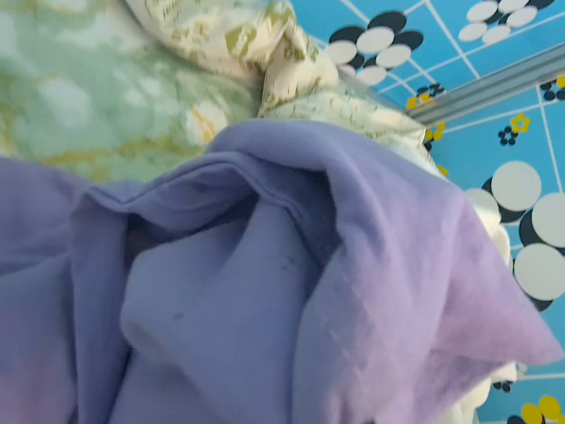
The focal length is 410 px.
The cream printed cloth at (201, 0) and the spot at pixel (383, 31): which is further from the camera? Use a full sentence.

Ranking the cream printed cloth at (201, 0) and the spot at pixel (383, 31) by depth, the farther comes out as the spot at pixel (383, 31).

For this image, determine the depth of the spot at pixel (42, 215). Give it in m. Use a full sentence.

In camera coordinates, the spot at pixel (42, 215) has a depth of 0.242 metres.

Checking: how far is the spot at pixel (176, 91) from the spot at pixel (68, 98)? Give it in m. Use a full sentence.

The real-world distance between the spot at pixel (176, 91) and the spot at pixel (68, 98) is approximately 0.087 metres.

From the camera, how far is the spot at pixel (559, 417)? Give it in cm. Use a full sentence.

Looking through the camera, the spot at pixel (559, 417) is about 61.3 centimetres away.

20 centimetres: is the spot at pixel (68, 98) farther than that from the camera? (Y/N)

Y

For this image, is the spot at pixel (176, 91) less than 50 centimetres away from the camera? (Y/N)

Y

